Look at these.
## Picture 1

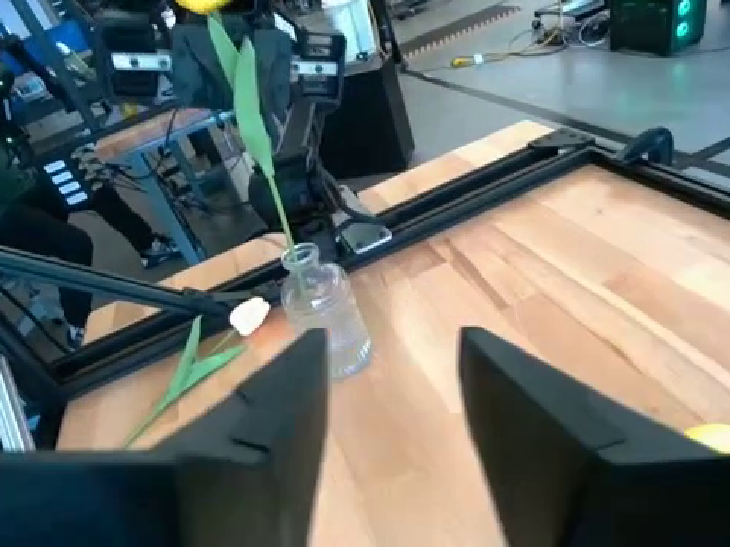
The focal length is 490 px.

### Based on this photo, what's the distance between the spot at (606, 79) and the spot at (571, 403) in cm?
341.3

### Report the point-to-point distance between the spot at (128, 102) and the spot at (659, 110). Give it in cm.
276.9

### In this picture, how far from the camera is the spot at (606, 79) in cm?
295.9

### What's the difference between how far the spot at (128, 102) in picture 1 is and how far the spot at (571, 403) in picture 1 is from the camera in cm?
28.7

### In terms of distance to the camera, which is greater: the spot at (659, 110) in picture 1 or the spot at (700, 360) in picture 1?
spot at (659, 110) in picture 1

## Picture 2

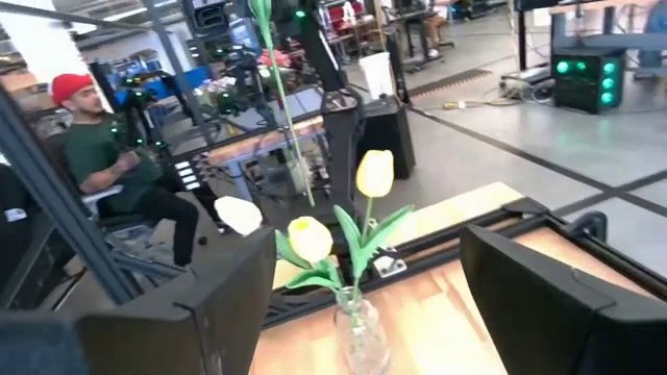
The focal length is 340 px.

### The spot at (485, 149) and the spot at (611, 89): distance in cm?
117.6

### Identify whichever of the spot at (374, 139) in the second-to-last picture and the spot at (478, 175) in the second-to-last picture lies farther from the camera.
spot at (374, 139) in the second-to-last picture

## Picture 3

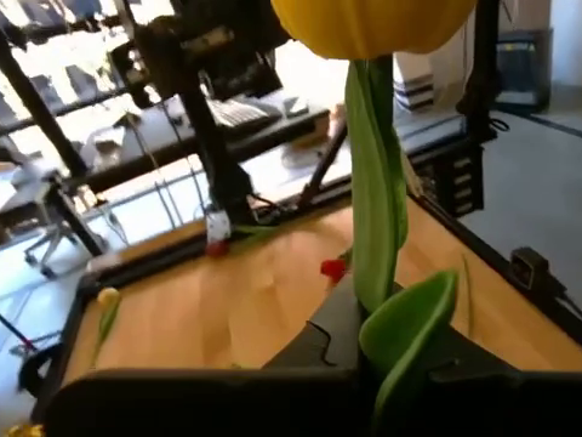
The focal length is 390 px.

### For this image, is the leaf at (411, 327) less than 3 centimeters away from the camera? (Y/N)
N

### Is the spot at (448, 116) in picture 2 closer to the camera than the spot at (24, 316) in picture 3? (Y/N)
N

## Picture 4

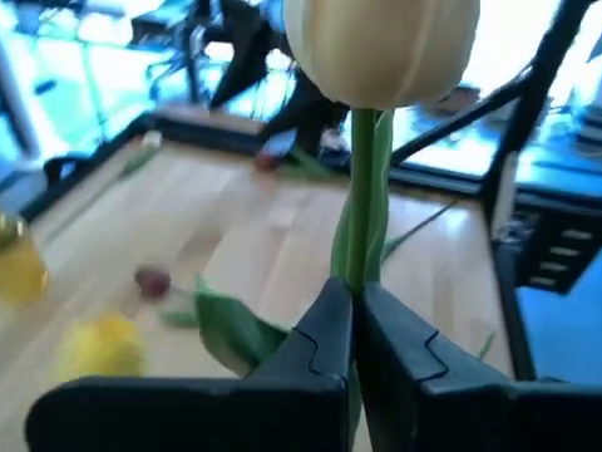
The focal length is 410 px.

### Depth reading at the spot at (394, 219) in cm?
69.6

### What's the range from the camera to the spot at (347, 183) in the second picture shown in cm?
55.4

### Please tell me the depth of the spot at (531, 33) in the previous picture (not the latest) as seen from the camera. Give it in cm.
252.5

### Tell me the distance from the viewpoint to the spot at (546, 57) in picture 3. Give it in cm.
249.6

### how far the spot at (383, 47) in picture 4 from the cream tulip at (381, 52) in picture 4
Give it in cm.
0.1

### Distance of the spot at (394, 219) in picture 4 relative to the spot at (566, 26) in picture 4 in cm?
36.0

